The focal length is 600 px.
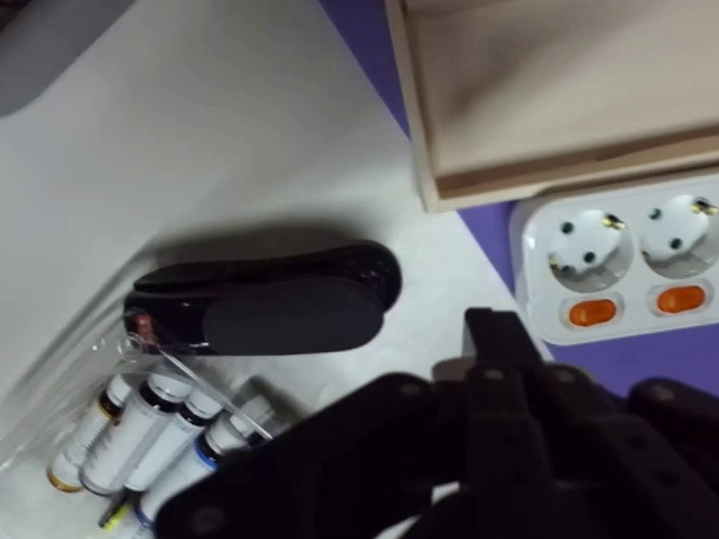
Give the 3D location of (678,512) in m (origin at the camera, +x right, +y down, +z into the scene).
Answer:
(0.042, 0.032, 0.077)

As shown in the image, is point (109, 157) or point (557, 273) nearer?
point (557, 273)

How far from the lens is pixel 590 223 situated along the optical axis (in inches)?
11.21

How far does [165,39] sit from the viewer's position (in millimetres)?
294

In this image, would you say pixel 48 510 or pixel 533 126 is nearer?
pixel 533 126

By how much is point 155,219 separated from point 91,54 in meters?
0.08

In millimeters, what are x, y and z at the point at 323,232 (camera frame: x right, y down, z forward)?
(-19, -19, 316)

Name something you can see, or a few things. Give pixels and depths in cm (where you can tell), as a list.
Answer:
- clear container [21,485]
- black stapler [259,301]: 27.3 cm
- wooden tray [415,107]: 28.2 cm

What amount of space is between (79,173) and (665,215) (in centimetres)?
29.0

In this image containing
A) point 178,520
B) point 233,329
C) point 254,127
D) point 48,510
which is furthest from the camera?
point 48,510

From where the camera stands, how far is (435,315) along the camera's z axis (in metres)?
0.33

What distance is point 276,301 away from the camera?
0.894ft

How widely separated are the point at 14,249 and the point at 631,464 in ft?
1.08

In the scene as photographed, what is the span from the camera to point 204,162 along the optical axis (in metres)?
0.31

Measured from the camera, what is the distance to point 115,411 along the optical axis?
32.5 centimetres

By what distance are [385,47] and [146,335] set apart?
176 mm

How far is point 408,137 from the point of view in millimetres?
302

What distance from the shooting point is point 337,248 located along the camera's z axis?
0.32 m
